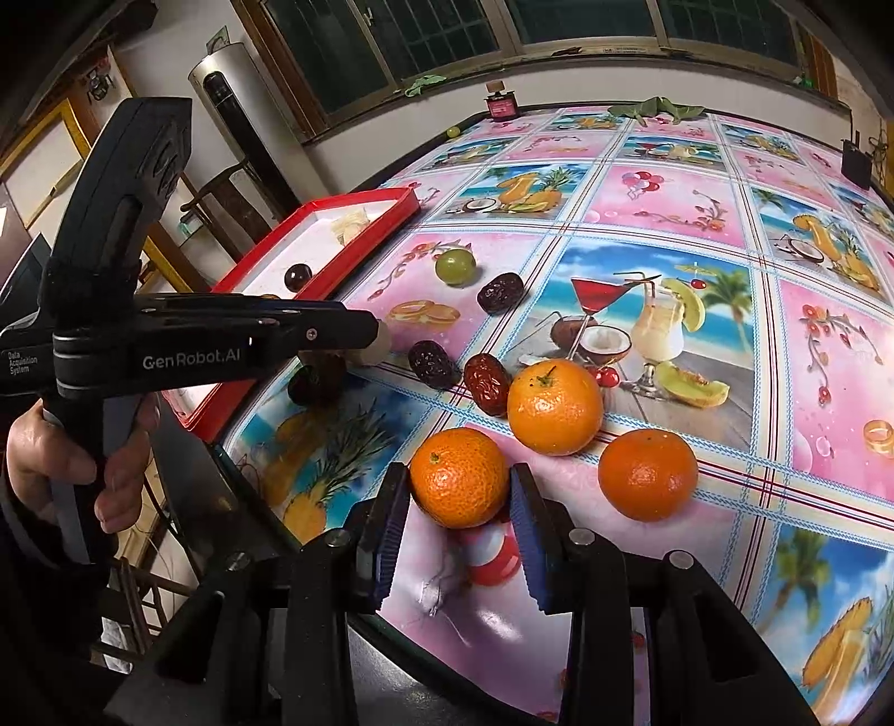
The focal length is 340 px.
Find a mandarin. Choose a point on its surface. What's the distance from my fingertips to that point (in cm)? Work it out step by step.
Where the fingertips would meet: pixel (459, 478), depth: about 12.9 cm
Mandarin: pixel (458, 478), depth: about 10.6 cm
Forward = object depth - fingertip depth = 10.6 - 12.9 = -2.3 cm
Right of the fingertips: about 0.0 cm
Down from the fingertips: about -0.7 cm
Distance = sqrt(forward^2 + right^2 + down^2) = sqrt((-2.3)^2 + 0.0^2 + (-0.7)^2) = 2.4 cm
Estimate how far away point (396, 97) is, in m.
1.21
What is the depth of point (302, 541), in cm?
14.3
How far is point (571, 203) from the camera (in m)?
0.24
